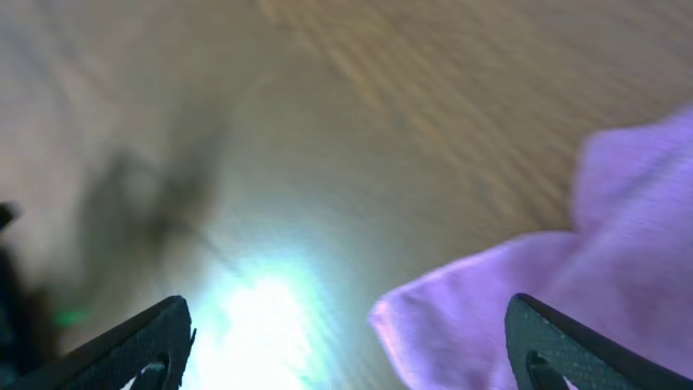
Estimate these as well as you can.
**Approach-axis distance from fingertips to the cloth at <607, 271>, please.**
11.4 centimetres

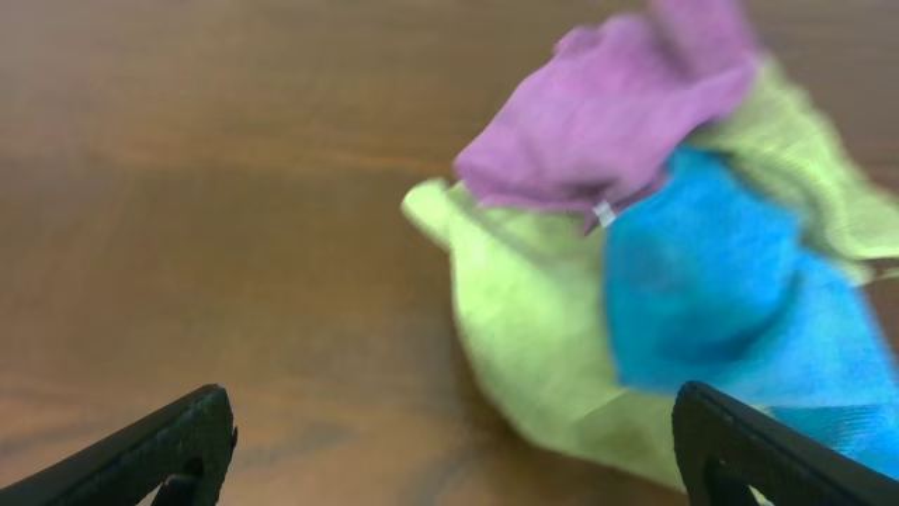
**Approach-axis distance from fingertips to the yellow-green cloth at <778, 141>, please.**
16.0 centimetres

